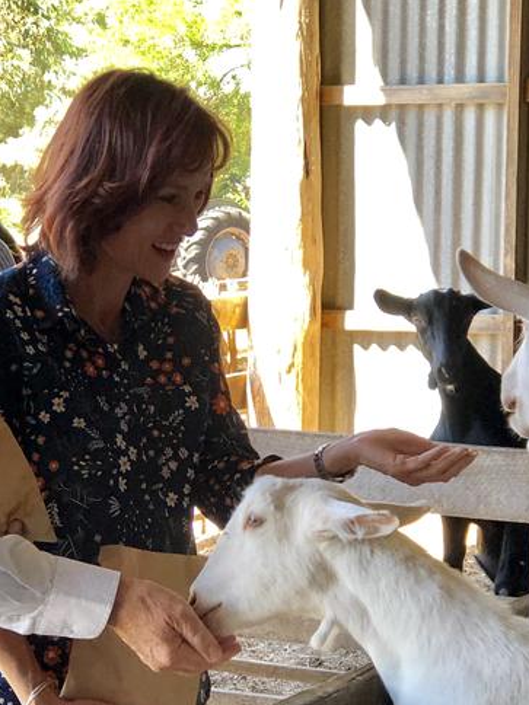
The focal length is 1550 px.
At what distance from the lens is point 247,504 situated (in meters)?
2.45

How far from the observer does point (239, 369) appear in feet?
38.9

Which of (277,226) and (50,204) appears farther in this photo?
(277,226)

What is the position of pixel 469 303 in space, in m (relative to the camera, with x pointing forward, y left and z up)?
(5.98, -0.79, 0.19)

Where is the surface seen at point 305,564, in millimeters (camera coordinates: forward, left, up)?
(2353, -62, -323)

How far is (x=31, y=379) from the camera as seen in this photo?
2501 millimetres

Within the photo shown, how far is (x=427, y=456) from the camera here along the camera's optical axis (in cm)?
280

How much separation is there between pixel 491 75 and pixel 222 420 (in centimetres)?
671

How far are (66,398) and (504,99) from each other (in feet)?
22.6

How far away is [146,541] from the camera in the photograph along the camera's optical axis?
103 inches

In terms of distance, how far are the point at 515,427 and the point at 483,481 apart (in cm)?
176

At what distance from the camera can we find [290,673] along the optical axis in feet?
16.4

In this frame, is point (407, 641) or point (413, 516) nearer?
point (407, 641)

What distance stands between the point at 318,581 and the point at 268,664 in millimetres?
2826

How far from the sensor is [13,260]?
3.97m

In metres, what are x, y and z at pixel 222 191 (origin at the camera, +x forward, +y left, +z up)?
(28.61, 0.77, 2.93)

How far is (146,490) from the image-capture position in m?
2.64

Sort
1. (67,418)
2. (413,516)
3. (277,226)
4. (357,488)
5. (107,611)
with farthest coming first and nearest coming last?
1. (277,226)
2. (357,488)
3. (413,516)
4. (67,418)
5. (107,611)

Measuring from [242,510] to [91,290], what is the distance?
0.48 meters

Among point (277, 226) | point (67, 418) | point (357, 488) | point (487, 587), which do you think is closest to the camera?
point (67, 418)

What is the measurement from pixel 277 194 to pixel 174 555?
6995 mm

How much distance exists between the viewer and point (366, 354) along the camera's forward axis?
952 centimetres

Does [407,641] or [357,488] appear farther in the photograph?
[357,488]
